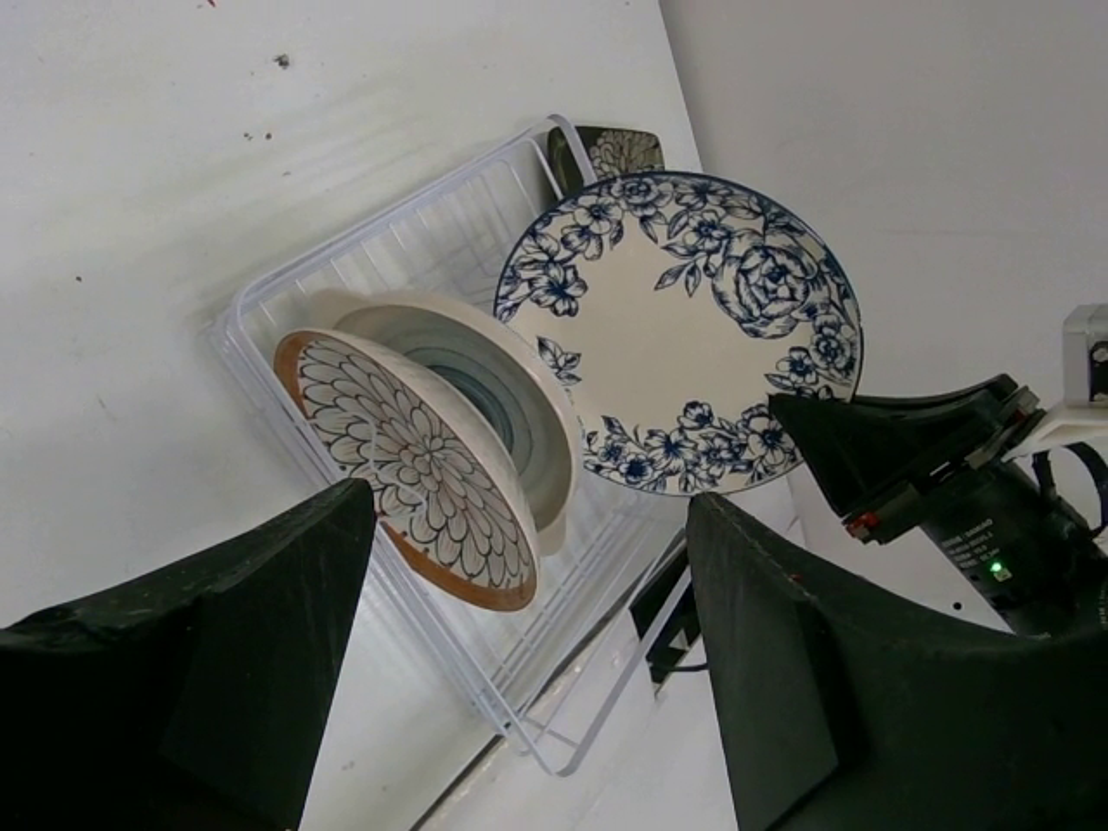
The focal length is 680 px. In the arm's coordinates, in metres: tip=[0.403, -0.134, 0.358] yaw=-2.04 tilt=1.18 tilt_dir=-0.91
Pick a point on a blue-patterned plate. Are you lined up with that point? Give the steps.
Blue-patterned plate: pixel (676, 295)
Where the gripper would land if it went straight down: (114, 492)
Gap right in the image ≈ 0.223 m
Gap up in the image ≈ 0.118 m
Image right, in the arm's axes = (cos(yaw), sin(yaw)) = (cos(-2.04), sin(-2.04)) = (-0.452, -0.892)
Image up, in the arm's axes = (-sin(yaw), cos(yaw)) = (0.892, -0.452)
Move = gap right · image right + gap up · image up = 0.223 · (-0.452, -0.892) + 0.118 · (0.892, -0.452) = (0.004, -0.252) m
Target = tip + move = (0.403, -0.134) + (0.004, -0.252) = (0.407, -0.386) m
Length of the move = √(0.004² + (-0.252)²) = 0.252 m
Lined up (within 0.02 m)? 0.252 ≥ 0.02, so no
